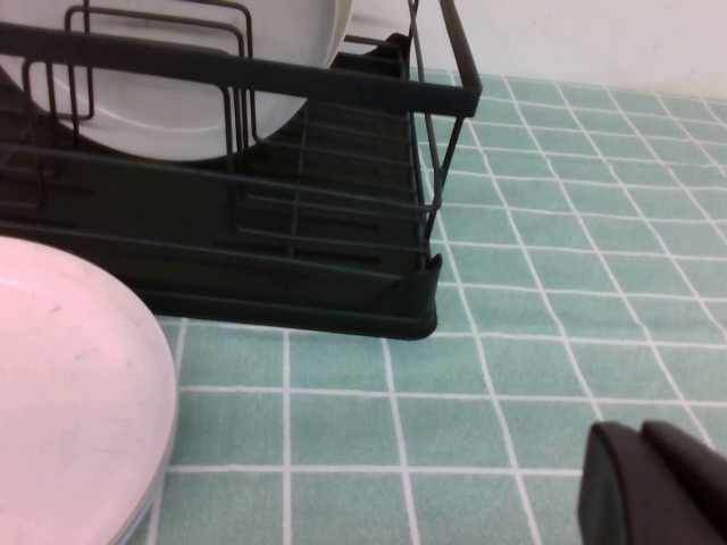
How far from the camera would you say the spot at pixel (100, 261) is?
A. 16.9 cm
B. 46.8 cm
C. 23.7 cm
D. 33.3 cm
D. 33.3 cm
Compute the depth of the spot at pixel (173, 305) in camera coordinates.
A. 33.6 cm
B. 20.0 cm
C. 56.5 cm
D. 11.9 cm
A. 33.6 cm
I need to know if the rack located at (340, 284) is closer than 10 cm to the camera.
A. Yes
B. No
B. No
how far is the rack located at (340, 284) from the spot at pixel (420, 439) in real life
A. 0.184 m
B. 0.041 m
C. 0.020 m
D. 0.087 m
D. 0.087 m
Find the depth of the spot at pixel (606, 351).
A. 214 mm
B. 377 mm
B. 377 mm
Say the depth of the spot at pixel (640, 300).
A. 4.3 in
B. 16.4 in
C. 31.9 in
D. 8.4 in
B. 16.4 in
